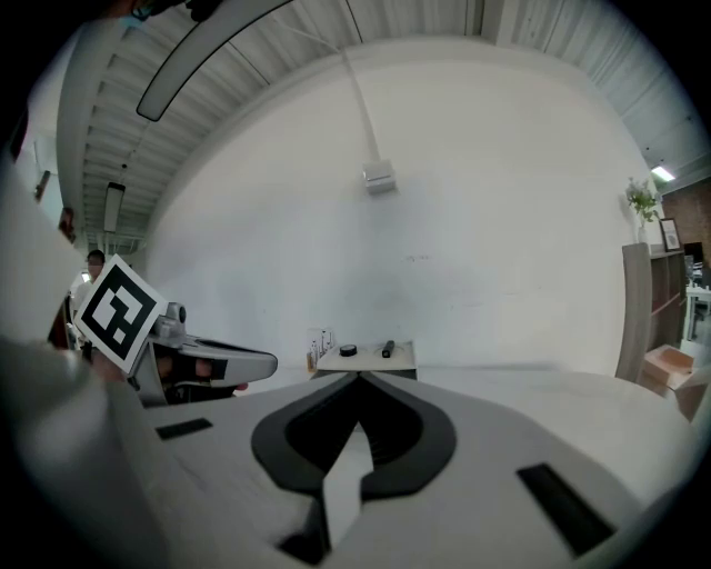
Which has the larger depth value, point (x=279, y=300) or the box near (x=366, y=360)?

point (x=279, y=300)

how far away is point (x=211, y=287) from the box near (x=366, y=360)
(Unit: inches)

33.9in

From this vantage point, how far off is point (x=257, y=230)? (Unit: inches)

23.9in

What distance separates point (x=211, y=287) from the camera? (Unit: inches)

28.1in

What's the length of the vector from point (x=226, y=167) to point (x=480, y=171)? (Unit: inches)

47.7in

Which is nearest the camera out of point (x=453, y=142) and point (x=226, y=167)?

point (x=453, y=142)

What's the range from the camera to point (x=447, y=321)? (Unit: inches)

16.9in

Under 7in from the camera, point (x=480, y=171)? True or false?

false

